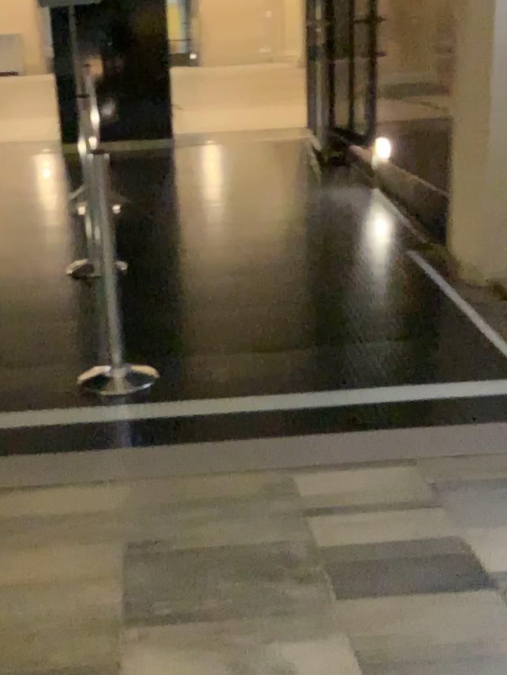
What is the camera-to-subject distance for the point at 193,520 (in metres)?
3.47

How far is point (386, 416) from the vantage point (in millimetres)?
4215

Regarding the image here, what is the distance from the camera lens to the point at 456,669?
2.62 meters

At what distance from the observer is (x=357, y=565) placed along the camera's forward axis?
3.14 m

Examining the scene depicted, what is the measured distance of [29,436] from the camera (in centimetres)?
415

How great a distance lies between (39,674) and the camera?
263 cm

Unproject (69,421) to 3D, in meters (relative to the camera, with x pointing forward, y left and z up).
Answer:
(4.26, 0.74, -0.34)

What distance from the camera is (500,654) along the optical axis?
267cm

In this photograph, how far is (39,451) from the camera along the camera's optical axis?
13.3ft

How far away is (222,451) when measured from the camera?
3.99 meters

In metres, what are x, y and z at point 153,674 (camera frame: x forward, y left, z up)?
(2.63, 0.25, -0.84)

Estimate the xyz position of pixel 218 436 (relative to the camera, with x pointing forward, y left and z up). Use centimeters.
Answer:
(412, 14, -39)
